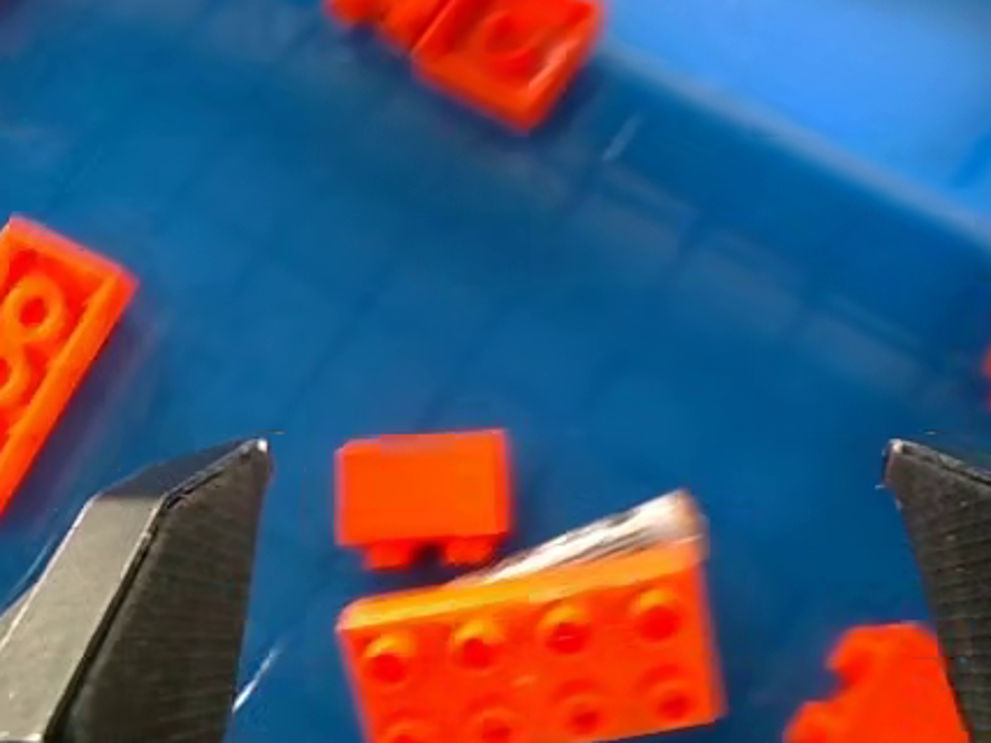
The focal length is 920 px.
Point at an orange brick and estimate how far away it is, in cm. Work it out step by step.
Position in the image: (530, 651)
Endpoints: (354, 692), (711, 630)
Size in pixels = sqrt((711 - 354)**2 + (692 - 630)**2) = 362 px
Actual size ~ 5.8 cm
Distance = focal length * actual size / size in pixels = 920 * 5.8 / 362 = 14.7 cm
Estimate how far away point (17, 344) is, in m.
0.18
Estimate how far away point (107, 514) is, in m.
0.07
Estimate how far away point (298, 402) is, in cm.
18.0
